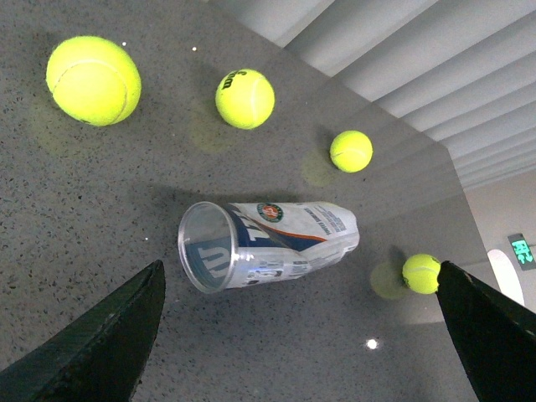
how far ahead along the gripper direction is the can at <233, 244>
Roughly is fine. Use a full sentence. Ignoring sideways offset, the can at <233, 244> is ahead of the fingertips along the approach axis by 13 cm.
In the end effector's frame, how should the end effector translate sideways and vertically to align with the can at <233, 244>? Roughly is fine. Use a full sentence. To line the gripper up with the can at <233, 244> in its own frame, it should move 4 cm left and 9 cm down.
